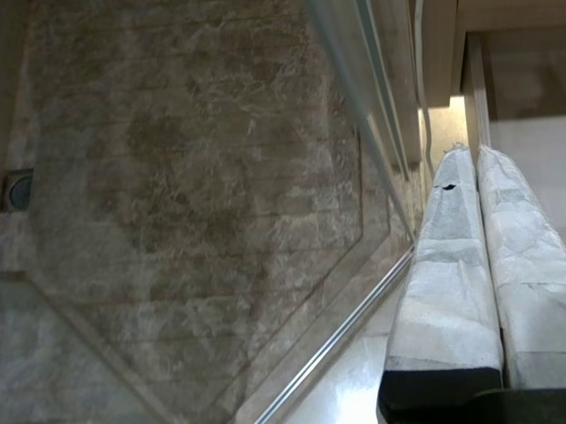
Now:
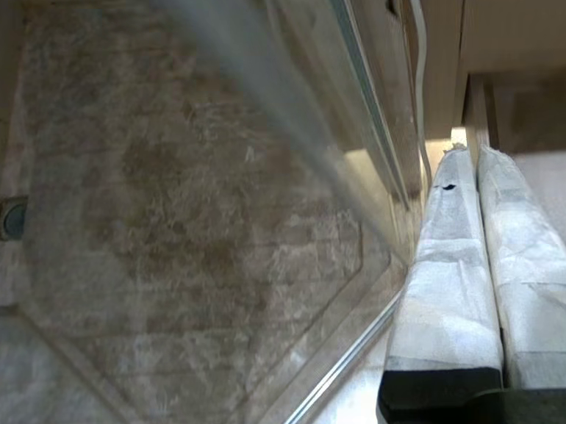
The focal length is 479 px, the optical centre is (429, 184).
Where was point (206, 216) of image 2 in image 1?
[209, 187]
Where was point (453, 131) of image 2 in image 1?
[452, 98]
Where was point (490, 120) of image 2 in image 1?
[488, 82]
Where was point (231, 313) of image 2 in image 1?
[234, 281]
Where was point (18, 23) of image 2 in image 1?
[23, 1]
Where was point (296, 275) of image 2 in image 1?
[297, 245]
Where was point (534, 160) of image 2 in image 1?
[530, 125]
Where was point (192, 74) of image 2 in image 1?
[195, 50]
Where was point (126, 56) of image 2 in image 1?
[130, 33]
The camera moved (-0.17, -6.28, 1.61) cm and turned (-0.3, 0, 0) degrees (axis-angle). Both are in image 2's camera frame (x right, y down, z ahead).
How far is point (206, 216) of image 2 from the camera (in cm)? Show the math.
Same point in image 1: (209, 187)
Lens distortion: small
With the camera's turn undone = (209, 187) rotated by (0.3, 0, 0) degrees = (209, 184)
Shift in y = 184 − 216 = -32 px
Pixels from centre = 184 − 184 = 0 px
Depth = (focal length × move down − pixels from centre × move ahead) ÷ shift = (479 × (-6.28) − 0 × 1.61) ÷ (-32) = (-3008.12 − 0) ÷ (-32) = -3008.12 ÷ (-32) = 94.0 cm
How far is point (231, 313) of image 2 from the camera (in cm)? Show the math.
Same point in image 1: (234, 281)
Lens distortion: small
With the camera's turn undone = (234, 281) rotated by (0.3, 0, 0) degrees = (234, 278)
Shift in y = 278 − 313 = -35 px
Pixels from centre = 278 − 184 = 94 px
Depth = (focal length × move down − pixels from centre × move ahead) ÷ shift = (479 × (-6.28) − 94 × 1.61) ÷ (-35) = (-3008.12 − 151.34) ÷ (-35) = -3159.46 ÷ (-35) = 90.3 cm
